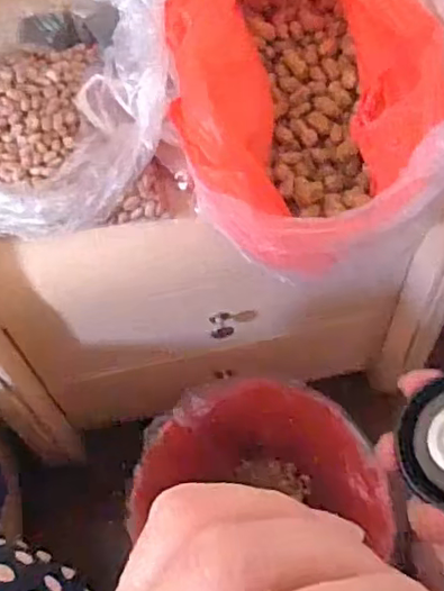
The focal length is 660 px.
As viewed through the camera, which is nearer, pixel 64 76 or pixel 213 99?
pixel 213 99

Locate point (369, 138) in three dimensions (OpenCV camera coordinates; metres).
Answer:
(0.116, -0.123, 0.515)

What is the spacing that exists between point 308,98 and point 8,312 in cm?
32.3

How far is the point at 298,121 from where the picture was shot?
21.90 inches

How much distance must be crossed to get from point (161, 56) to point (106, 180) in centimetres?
9.8

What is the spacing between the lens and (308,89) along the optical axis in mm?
558

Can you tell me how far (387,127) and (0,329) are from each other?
0.371 metres

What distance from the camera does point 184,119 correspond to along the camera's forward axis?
472 mm

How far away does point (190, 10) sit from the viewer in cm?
49.2

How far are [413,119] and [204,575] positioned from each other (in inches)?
16.68

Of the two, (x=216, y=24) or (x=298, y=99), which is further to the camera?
(x=298, y=99)

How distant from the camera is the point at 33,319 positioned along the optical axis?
59.6 centimetres

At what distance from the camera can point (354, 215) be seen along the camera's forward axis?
475mm

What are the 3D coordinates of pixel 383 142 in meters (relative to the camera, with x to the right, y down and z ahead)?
(0.124, -0.118, 0.504)

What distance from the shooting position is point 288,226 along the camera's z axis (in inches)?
18.72

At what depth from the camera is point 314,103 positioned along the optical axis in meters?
0.556

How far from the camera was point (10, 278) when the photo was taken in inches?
22.68

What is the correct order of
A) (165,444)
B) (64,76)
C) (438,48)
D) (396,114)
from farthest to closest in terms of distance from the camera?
1. (165,444)
2. (64,76)
3. (396,114)
4. (438,48)

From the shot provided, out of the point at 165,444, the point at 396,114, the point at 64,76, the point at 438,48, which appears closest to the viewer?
the point at 438,48

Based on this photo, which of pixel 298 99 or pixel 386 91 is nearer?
pixel 386 91

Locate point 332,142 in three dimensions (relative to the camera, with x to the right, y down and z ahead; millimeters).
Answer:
(92, -129, 550)

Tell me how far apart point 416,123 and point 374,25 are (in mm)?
85

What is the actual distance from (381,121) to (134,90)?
19.0cm
